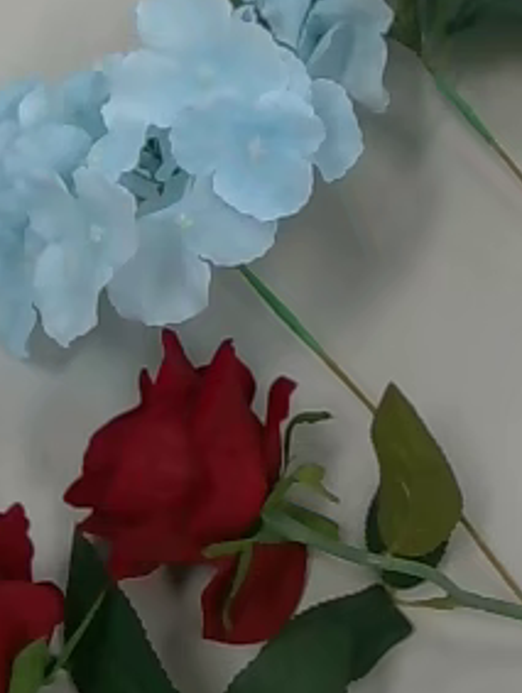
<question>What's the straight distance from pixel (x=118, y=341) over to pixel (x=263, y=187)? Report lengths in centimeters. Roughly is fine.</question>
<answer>11 cm.</answer>
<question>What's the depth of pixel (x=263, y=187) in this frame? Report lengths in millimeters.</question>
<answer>317 mm.</answer>
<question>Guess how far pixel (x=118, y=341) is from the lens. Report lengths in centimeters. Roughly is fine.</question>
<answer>39 cm.</answer>
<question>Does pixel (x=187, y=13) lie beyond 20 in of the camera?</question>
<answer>No.</answer>
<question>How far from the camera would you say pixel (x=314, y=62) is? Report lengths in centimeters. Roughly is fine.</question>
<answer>41 cm.</answer>
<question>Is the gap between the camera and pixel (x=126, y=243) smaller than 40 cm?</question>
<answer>Yes.</answer>
